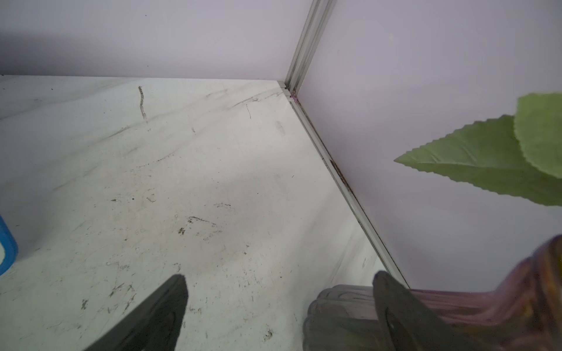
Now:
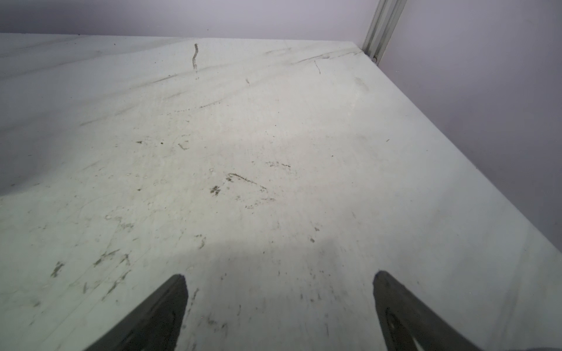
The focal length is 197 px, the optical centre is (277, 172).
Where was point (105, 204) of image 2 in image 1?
[103, 254]
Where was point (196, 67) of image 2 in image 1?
[145, 116]
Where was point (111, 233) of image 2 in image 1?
[115, 274]
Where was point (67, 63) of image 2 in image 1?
[6, 118]
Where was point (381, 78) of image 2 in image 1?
[294, 119]
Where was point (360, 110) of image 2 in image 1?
[278, 152]
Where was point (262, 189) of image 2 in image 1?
[213, 225]
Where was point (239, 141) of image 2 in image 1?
[193, 189]
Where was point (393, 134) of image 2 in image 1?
[297, 171]
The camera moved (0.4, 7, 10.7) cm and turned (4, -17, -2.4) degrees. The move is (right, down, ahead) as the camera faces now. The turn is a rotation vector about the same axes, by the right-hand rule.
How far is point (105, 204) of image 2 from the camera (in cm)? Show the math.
In image 1: (103, 254)
Lens distortion: small
Corrected for the turn = (103, 254) rotated by (-4, 17, 2.4) degrees = (182, 249)
Shift in x = 182 − 105 = 77 px
Pixels from centre = 182 − 277 = -95 px
Depth = (focal length × move right − pixels from centre × move ahead) ÷ shift = (197 × 0.4 − (-95) × 10.7) ÷ 77 = (78.8 − (-1016.5)) ÷ 77 = 1095.3 ÷ 77 = 14.2 cm
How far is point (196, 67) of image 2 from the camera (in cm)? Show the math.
In image 1: (145, 116)
Lens distortion: small, but non-square pixels can throw off triangulation
Estimated depth ≈ 28.1 cm
